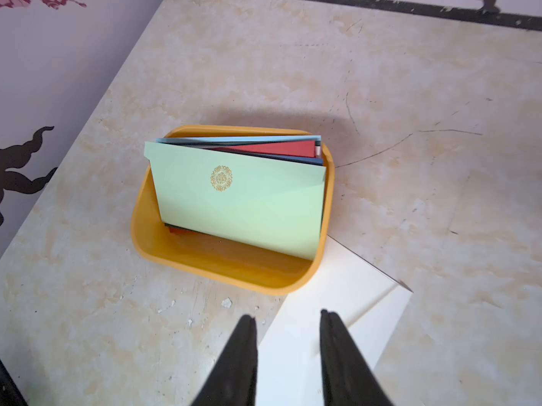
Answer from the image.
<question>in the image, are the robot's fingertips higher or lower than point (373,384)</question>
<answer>Higher</answer>
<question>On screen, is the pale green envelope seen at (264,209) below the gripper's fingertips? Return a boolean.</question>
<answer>False</answer>
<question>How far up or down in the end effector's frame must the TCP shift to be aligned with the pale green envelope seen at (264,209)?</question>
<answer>Down 6.4 cm</answer>
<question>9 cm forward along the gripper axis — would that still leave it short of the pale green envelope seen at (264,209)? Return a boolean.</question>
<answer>True</answer>
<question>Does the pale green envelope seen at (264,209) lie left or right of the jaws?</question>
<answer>left</answer>
